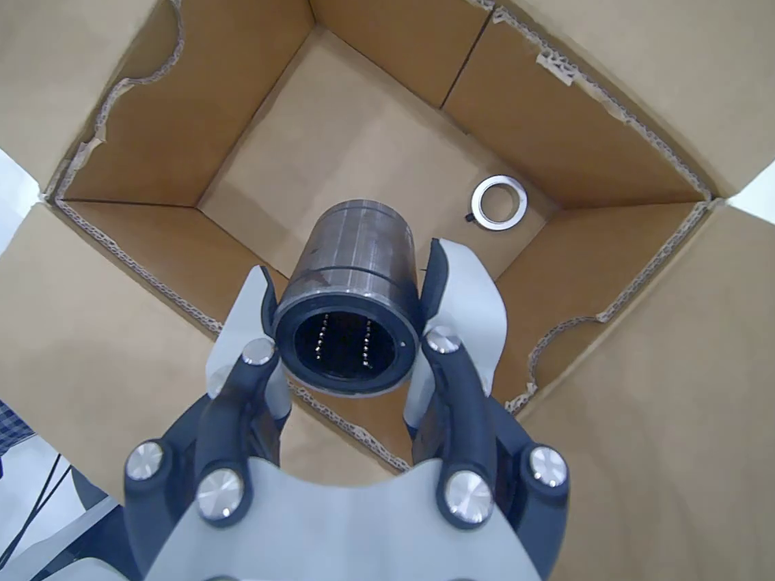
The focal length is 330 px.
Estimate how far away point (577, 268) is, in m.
0.22
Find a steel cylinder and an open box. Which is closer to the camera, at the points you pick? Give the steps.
Steel cylinder: at (344, 332), depth ≈ 11.5 cm
Open box: at (376, 12), depth ≈ 21.9 cm
Comparison: 11.5 < 21.9
Answer: steel cylinder
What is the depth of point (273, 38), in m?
0.26
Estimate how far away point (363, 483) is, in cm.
19.1
